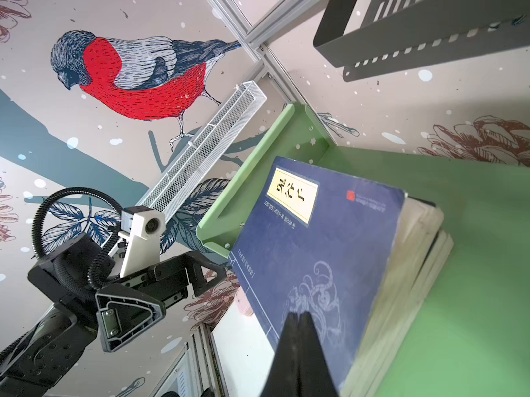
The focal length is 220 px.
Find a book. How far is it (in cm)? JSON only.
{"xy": [340, 250], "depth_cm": 14.0}
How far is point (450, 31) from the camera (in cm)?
16.3
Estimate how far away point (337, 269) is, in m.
0.138
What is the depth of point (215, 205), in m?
0.251
